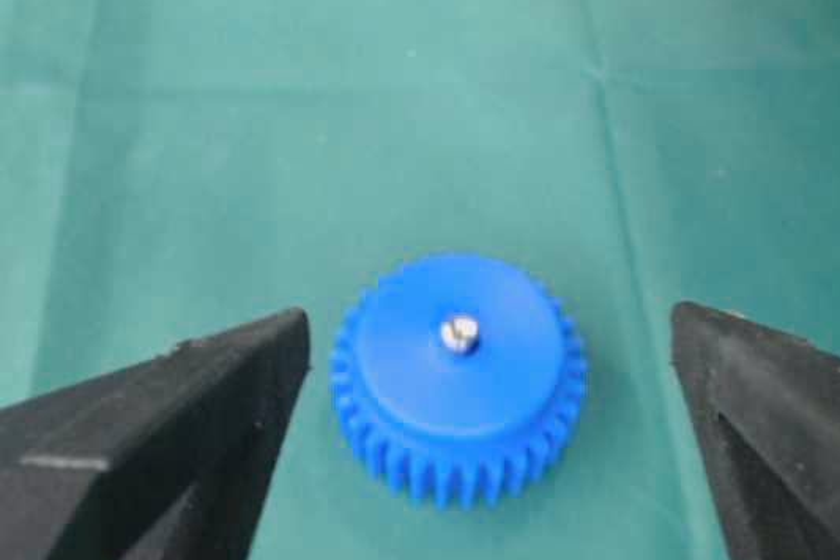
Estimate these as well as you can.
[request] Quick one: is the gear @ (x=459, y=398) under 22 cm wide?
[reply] yes
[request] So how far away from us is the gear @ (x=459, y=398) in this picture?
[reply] about 34.6 cm
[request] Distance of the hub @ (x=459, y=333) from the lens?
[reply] about 35.4 cm
